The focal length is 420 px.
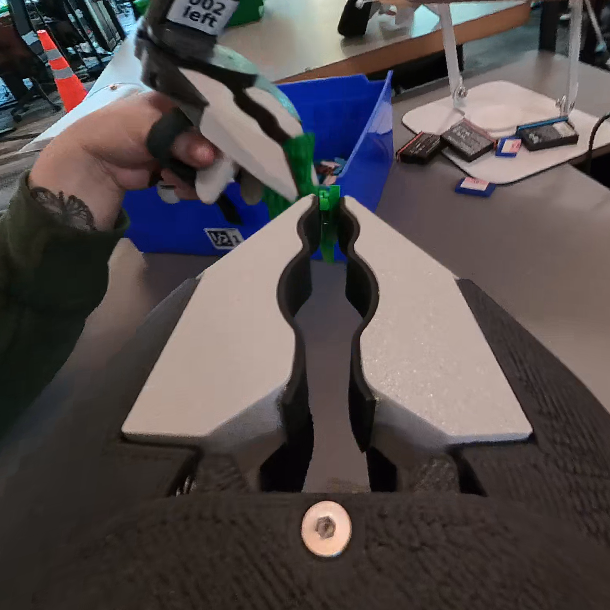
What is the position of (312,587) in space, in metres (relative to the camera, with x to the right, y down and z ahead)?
(0.001, 0.030, 0.051)

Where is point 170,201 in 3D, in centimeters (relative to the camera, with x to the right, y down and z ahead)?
(-9.9, -7.9, 30.8)

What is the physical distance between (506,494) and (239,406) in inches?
1.61

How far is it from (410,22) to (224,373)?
73.8 cm

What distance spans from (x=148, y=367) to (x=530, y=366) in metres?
0.068

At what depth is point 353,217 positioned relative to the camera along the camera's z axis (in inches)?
4.56

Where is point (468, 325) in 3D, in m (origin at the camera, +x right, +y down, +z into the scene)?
(0.033, 0.003, 0.083)

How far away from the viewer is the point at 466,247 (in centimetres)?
36.4

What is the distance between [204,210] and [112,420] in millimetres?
343

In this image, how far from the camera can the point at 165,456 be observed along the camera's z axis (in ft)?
0.223

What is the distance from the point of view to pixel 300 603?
0.050 metres

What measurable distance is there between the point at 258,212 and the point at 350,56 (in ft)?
1.171

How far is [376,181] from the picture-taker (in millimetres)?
411

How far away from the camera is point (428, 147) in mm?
461

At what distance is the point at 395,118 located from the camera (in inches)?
22.02

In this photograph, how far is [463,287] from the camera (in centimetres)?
9.2

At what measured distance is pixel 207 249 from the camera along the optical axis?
0.445 m
